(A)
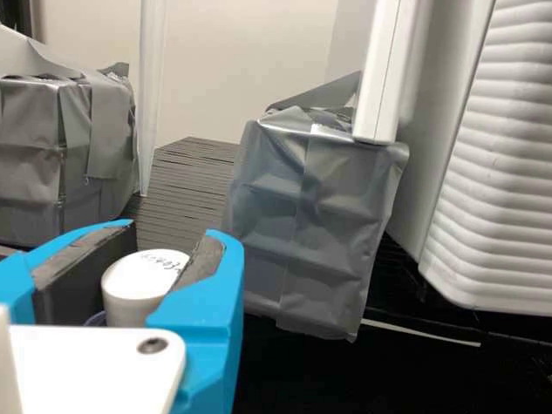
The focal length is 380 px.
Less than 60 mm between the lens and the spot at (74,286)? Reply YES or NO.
NO
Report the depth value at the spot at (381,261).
~284 mm
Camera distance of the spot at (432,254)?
~204 mm
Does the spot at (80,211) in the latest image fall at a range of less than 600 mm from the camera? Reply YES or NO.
YES
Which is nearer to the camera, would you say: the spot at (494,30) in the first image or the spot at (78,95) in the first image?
The spot at (494,30) in the first image
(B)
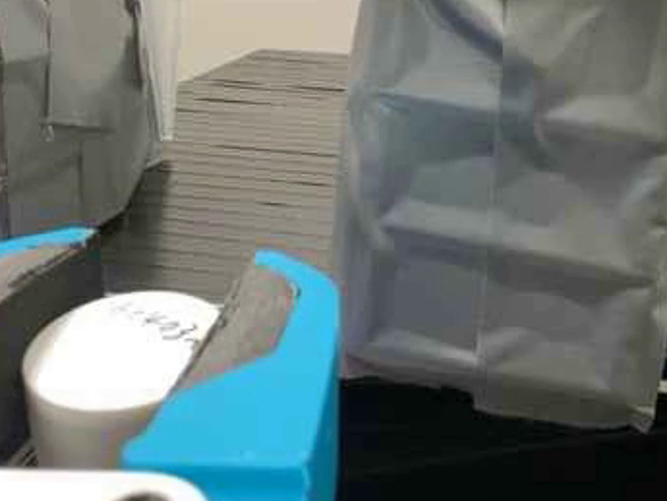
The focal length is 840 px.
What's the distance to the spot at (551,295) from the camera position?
~217 mm
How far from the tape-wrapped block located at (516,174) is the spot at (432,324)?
~50 mm
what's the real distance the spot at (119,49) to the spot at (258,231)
~100 mm
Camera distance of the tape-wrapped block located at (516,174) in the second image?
~205 mm
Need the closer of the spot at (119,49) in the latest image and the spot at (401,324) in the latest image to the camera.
The spot at (401,324) in the latest image
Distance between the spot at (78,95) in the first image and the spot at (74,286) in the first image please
~199 mm
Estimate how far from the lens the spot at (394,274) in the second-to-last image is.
~285 mm
